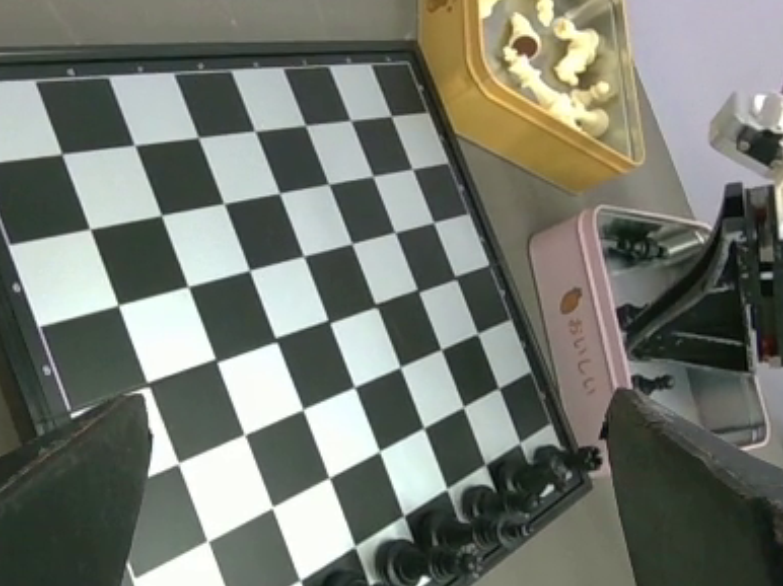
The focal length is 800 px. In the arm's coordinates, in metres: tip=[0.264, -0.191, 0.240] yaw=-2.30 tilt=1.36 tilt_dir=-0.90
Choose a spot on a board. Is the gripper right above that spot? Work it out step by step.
Board: at (234, 238)
Spot straight below the gripper: (25, 543)
Error right in the picture ≈ 0.065 m
Error up in the picture ≈ 0.148 m
Picture right, in the arm's axes = (cos(yaw), sin(yaw)) = (cos(-2.30), sin(-2.30)) = (-0.666, -0.746)
Picture up, in the arm's axes = (-sin(yaw), cos(yaw)) = (0.746, -0.666)
Move = error right × picture right + error up × picture up = 0.065 × (-0.666, -0.746) + 0.148 × (0.746, -0.666) = (0.067, -0.147) m
Target = tip + move = (0.264, -0.191) + (0.067, -0.147) = (0.331, -0.338) m
Distance to move = √(0.067² + (-0.147)²) = 0.162 m
Lined up (within 0.02 m)? 0.162 ≥ 0.02, so no
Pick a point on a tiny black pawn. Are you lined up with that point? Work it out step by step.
Tiny black pawn: at (402, 564)
Spot straight below the gripper: (25, 543)
Error right in the picture ≈ 0.168 m
Error up in the picture ≈ 0.003 m
Picture right, in the arm's axes = (cos(yaw), sin(yaw)) = (cos(-2.30), sin(-2.30)) = (-0.666, -0.746)
Picture up, in the arm's axes = (-sin(yaw), cos(yaw)) = (0.746, -0.666)
Move = error right × picture right + error up × picture up = 0.168 × (-0.666, -0.746) + 0.003 × (0.746, -0.666) = (-0.110, -0.127) m
Target = tip + move = (0.264, -0.191) + (-0.110, -0.127) = (0.154, -0.318) m
Distance to move = √((-0.110)² + (-0.127)²) = 0.168 m
Lined up (within 0.02 m)? 0.168 ≥ 0.02, so no
